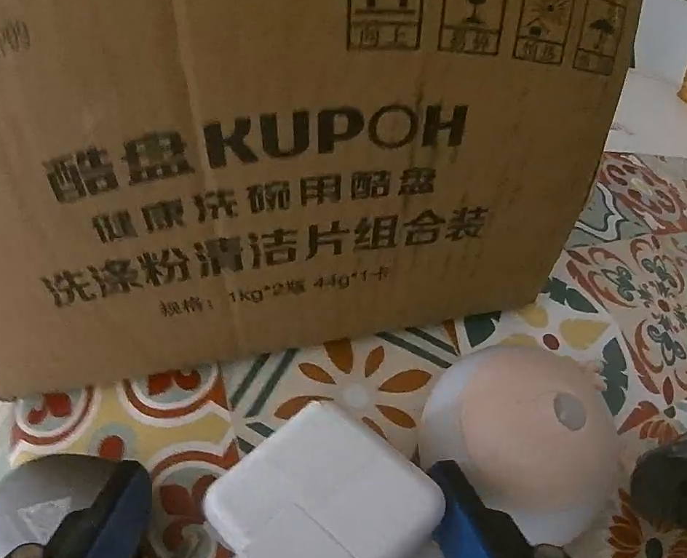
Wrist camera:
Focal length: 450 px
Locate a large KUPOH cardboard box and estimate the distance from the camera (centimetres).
(219, 125), 9.1 centimeters

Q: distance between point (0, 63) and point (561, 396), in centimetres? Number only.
16.7

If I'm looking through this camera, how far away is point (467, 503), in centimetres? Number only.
9.0

